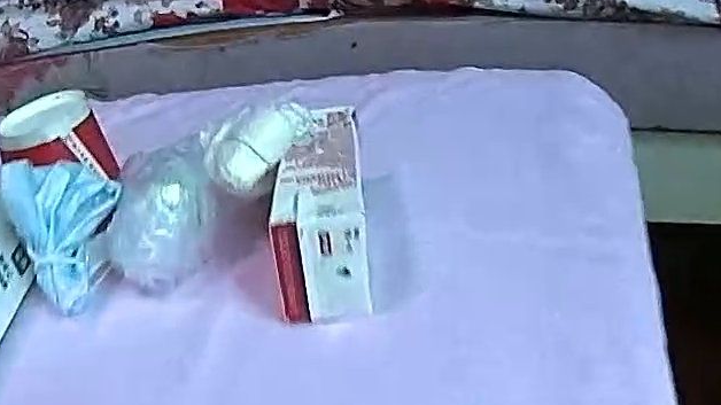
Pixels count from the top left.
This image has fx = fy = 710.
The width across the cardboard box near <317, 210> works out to 1.4 inches.
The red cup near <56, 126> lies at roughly 12.0 inches from the camera.
